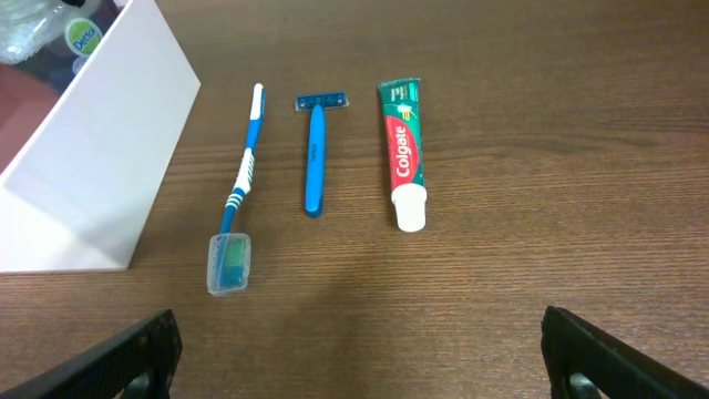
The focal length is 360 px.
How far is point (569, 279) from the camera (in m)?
0.20
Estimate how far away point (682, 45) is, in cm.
29.1
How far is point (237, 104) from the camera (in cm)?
31.9
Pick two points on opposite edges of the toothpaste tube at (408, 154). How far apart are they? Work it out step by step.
True size ≈ 2.1 cm
Edge pixels: (389, 156), (422, 154)
Apparent size = √((422 - 389)² + (156 - 154)²) = 33 px
